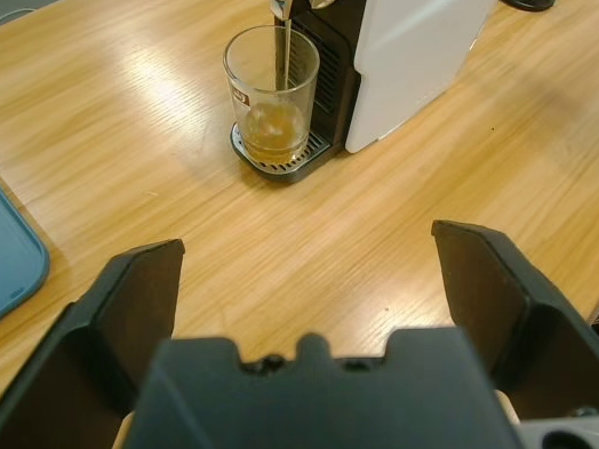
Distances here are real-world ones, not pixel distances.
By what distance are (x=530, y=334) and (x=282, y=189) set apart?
288mm

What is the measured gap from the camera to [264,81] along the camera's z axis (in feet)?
1.091

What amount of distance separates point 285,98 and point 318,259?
0.136 m

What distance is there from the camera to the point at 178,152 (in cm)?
35.9

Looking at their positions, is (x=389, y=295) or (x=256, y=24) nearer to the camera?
(x=389, y=295)

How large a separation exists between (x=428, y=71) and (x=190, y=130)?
24.8 cm

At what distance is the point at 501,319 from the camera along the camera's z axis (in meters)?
0.081

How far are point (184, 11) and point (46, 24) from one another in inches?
6.53

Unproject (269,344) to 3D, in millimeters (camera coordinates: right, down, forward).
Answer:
(-25, 99, 270)

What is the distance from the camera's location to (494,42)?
48.6 centimetres

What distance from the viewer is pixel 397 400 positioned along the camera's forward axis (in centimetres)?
4.5

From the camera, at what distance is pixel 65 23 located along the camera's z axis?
441 millimetres

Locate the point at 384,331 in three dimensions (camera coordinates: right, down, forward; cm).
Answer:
(7.3, 9.2, 28.2)

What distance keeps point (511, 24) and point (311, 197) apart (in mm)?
421

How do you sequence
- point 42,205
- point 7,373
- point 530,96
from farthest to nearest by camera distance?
point 530,96 → point 42,205 → point 7,373

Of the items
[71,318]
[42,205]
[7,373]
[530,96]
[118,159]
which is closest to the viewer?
[71,318]

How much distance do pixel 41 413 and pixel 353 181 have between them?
32.6cm

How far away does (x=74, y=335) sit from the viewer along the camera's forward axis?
0.229 ft

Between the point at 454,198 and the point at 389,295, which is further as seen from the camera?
the point at 454,198

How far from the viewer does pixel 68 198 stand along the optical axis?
324 mm

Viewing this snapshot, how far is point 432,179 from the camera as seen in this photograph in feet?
1.199

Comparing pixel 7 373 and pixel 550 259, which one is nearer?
pixel 7 373

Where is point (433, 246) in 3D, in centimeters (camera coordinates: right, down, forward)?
(13.0, 2.1, 32.7)
